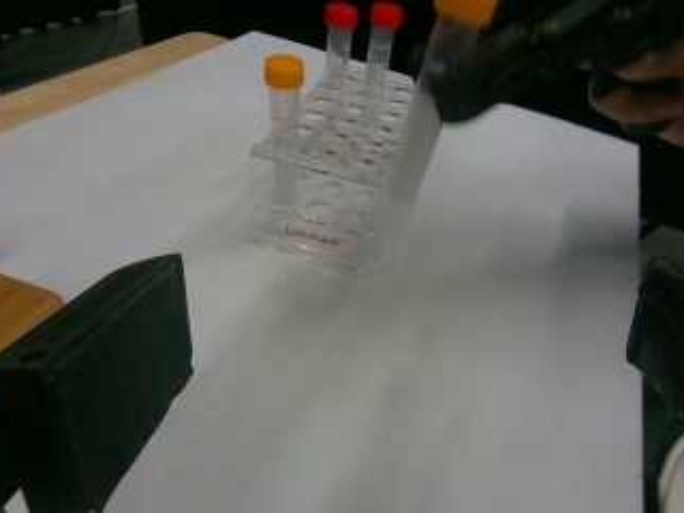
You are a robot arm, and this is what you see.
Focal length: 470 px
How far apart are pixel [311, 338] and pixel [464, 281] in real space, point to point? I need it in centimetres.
Looks like 11.4 centimetres.
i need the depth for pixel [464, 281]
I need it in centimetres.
Pixel [464, 281] sits about 31.0 centimetres away.
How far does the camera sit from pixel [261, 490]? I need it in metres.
Estimated at 0.202 metres.
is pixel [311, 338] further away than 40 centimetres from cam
No
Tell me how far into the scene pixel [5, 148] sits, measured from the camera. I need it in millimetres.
It's roughly 374 millimetres from the lens.
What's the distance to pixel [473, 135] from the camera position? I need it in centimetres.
The camera is 46.6 centimetres from pixel [473, 135].
